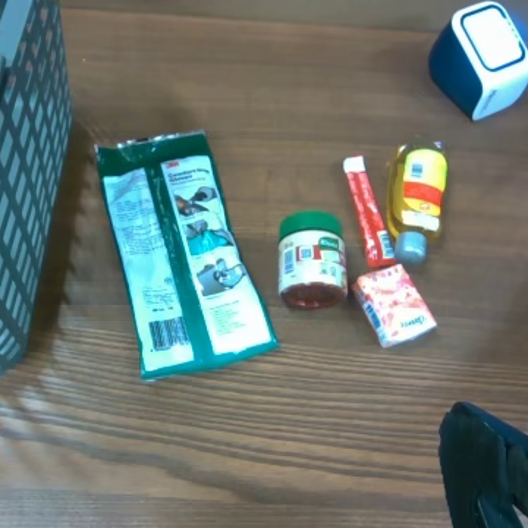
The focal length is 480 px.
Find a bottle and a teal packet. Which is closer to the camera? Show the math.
Bottle: at (418, 166), depth ≈ 54.1 cm
Teal packet: at (197, 305), depth ≈ 48.8 cm
Compare the depths: 48.8 < 54.1
Answer: teal packet
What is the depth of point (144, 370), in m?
0.46
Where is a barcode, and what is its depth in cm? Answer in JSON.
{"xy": [167, 330], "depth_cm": 47.4}
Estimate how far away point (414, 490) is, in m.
0.43
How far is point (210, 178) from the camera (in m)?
0.56
